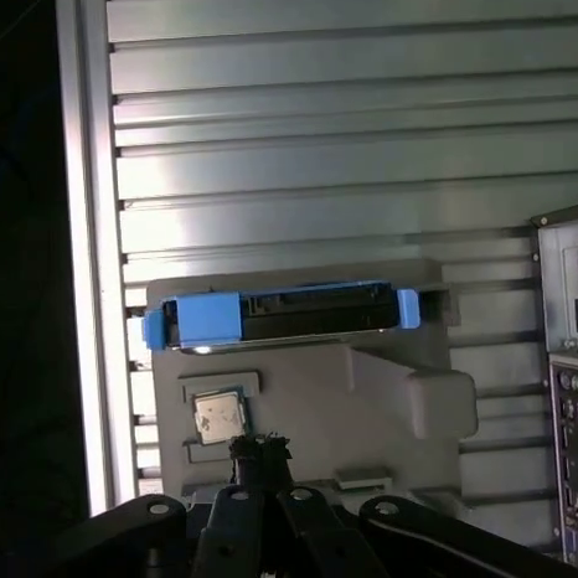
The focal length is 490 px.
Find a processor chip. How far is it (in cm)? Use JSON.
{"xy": [218, 409], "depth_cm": 34.1}
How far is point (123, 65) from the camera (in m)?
0.365
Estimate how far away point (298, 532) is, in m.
0.094
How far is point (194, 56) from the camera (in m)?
0.367
